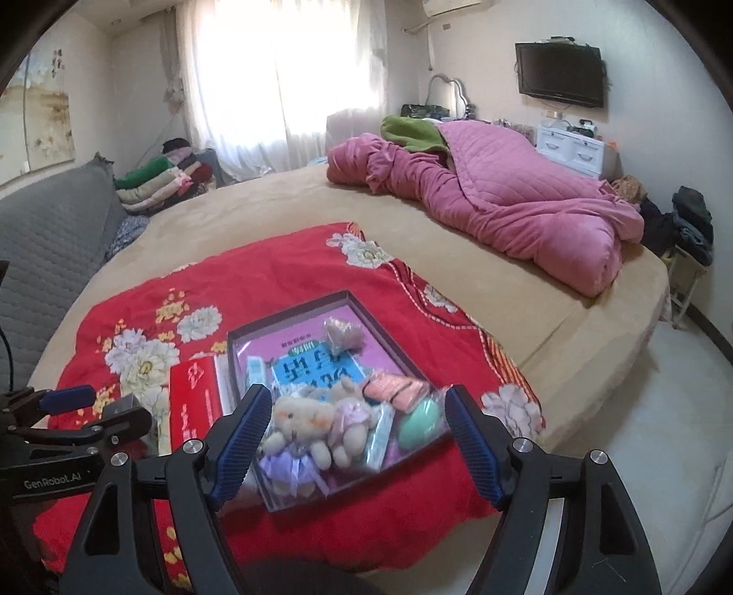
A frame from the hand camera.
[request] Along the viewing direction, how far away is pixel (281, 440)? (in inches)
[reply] 9.6
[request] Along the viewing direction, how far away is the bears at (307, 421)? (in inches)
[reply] 9.7
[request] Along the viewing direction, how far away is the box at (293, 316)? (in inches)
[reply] 18.8
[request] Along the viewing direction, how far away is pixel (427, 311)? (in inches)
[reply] 18.7
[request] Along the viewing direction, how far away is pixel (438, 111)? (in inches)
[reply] 104.6
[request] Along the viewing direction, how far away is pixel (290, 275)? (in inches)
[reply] 23.7
